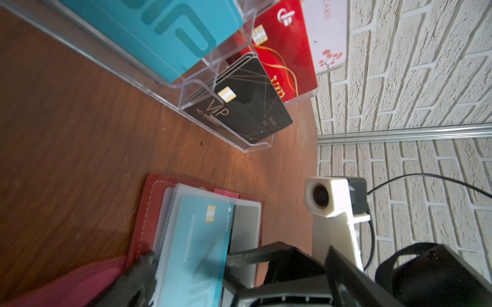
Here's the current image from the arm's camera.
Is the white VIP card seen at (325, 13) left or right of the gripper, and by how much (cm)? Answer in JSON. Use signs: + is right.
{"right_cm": 6.2}
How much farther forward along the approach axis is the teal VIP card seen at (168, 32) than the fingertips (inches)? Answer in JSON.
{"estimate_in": 1.4}
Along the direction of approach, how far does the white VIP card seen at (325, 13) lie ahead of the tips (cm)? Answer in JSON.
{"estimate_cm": 9.1}
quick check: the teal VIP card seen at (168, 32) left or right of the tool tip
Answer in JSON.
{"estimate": "left"}
